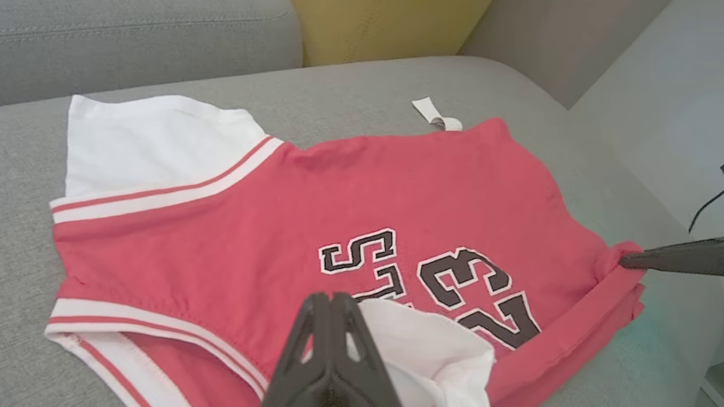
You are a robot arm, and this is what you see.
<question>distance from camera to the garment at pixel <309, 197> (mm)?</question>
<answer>309 mm</answer>
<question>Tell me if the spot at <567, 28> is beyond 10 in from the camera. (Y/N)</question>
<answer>Y</answer>
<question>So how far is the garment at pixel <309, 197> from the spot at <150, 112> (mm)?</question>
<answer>131 mm</answer>
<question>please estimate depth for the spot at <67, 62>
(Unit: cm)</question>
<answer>40.6 cm</answer>
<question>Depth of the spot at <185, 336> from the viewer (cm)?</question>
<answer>19.8 cm</answer>
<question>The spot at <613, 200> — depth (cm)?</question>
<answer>54.8 cm</answer>
